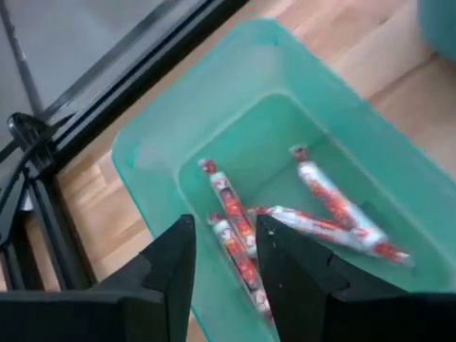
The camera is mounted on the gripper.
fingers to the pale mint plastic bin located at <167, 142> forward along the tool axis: 5.0 in
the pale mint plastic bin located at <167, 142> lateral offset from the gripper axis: left by 1.3 in
